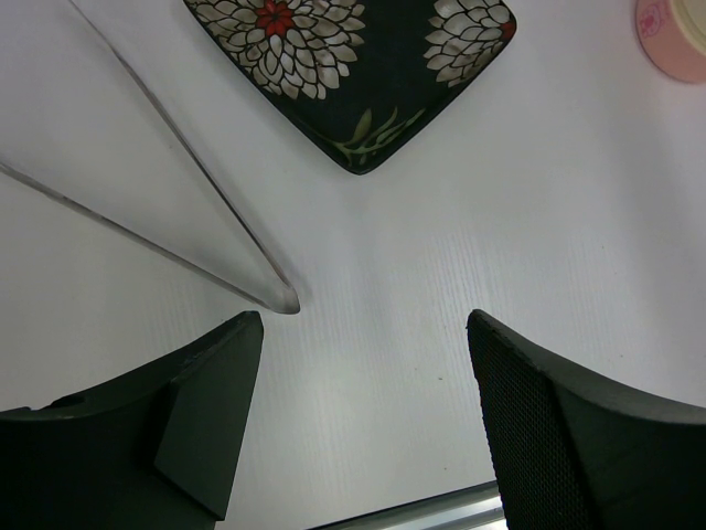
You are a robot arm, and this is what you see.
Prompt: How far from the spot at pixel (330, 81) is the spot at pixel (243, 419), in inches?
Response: Approximately 11.0 in.

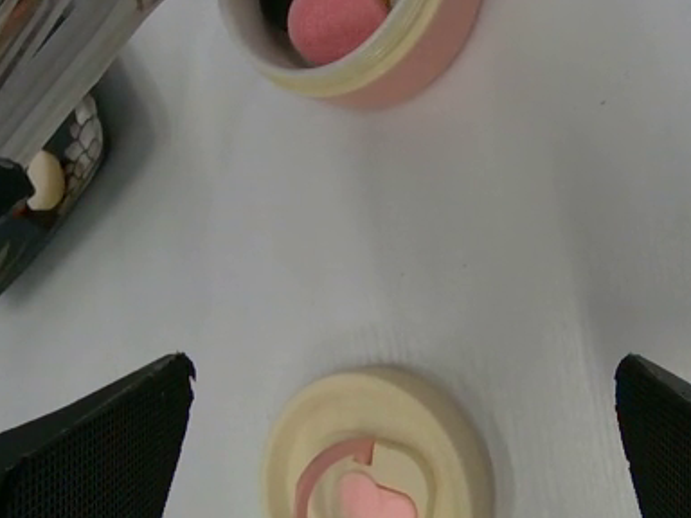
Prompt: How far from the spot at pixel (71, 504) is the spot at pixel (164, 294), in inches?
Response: Approximately 12.8 in.

